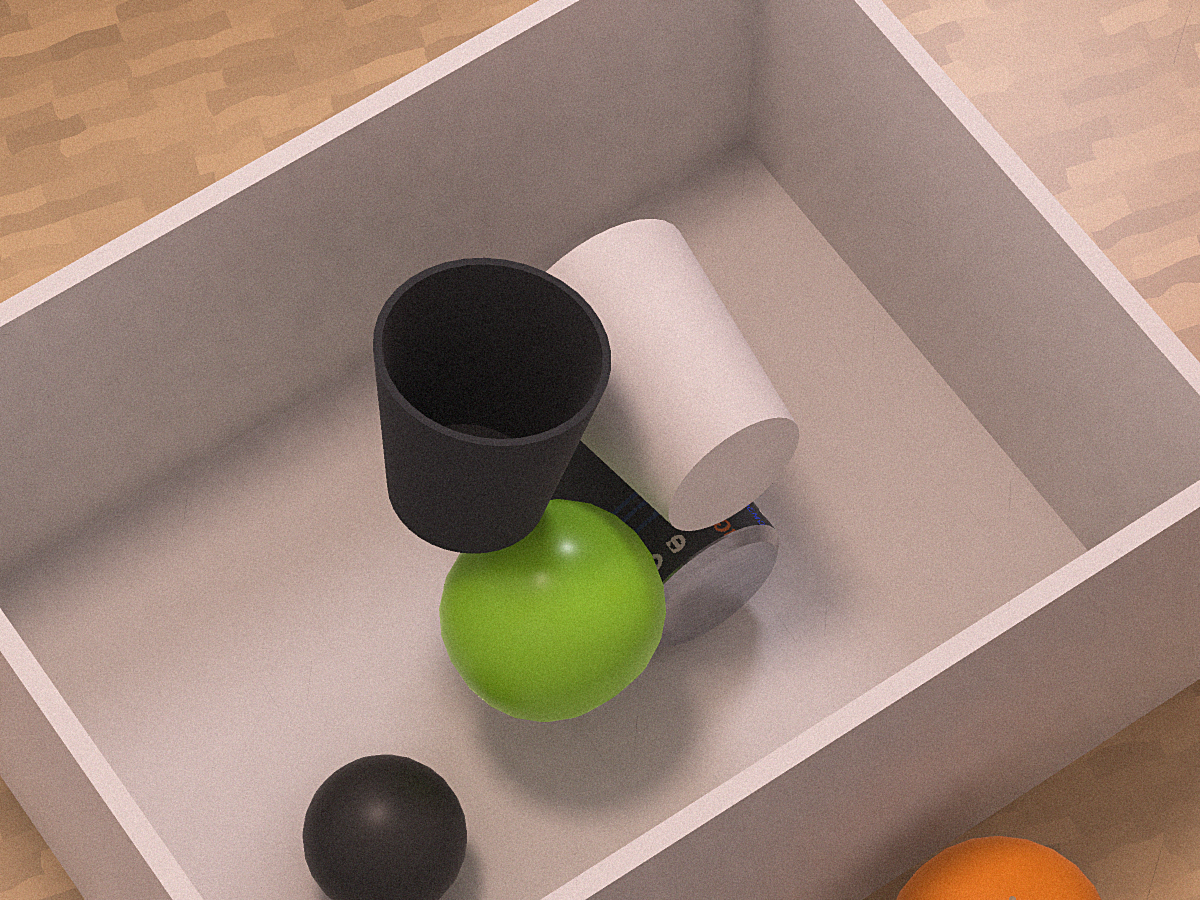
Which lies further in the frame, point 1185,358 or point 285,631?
point 285,631

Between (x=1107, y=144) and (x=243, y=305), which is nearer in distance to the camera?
(x=243, y=305)

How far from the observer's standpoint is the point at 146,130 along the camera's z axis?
5.519ft

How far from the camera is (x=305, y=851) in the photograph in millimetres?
1489

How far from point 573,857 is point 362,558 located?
0.485 ft

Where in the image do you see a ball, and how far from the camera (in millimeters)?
(384, 831), 1468 millimeters

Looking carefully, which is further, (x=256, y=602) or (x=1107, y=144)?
(x=1107, y=144)

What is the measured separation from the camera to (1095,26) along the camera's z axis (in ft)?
5.616

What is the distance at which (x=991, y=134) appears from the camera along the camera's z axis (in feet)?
4.864

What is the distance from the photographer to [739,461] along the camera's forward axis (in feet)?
4.834

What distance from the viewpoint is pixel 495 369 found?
1471mm

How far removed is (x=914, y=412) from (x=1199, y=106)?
191 mm

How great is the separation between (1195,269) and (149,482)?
0.425 metres

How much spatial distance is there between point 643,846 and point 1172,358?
0.261 metres

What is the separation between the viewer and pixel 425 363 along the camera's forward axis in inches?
57.47

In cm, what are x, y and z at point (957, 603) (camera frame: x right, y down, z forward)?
(13.6, 5.9, 157.9)

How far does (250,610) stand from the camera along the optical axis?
5.164 feet

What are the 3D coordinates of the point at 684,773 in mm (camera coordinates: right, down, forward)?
(32, 121, 1543)
